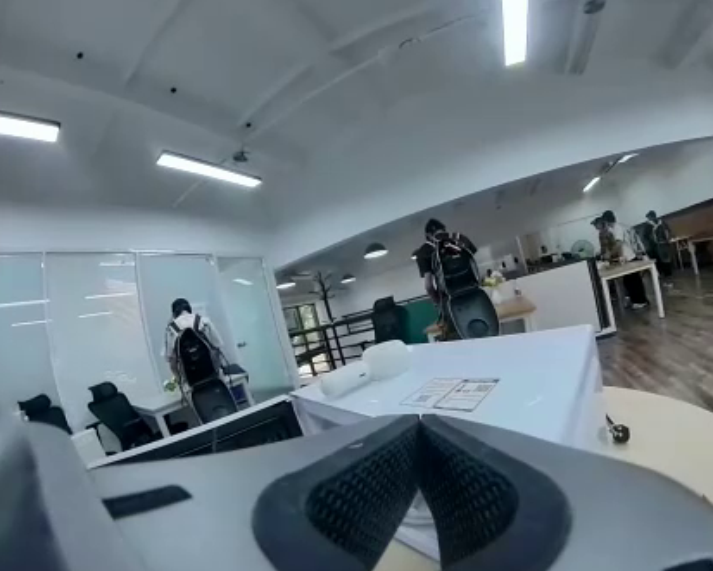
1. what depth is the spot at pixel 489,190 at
2895 mm
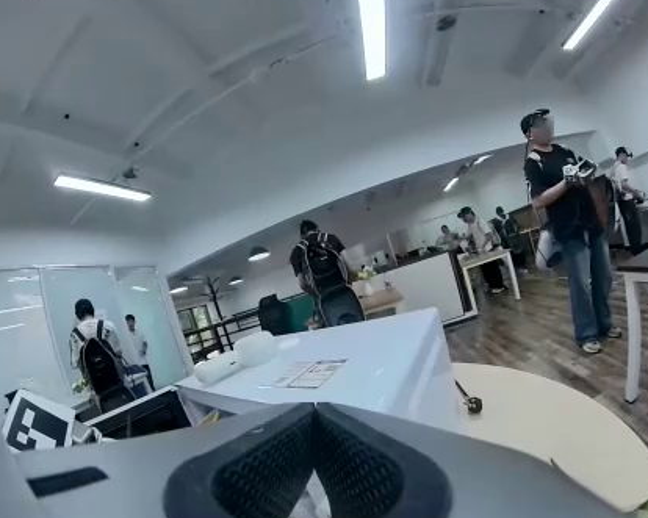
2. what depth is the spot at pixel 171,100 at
2502 mm
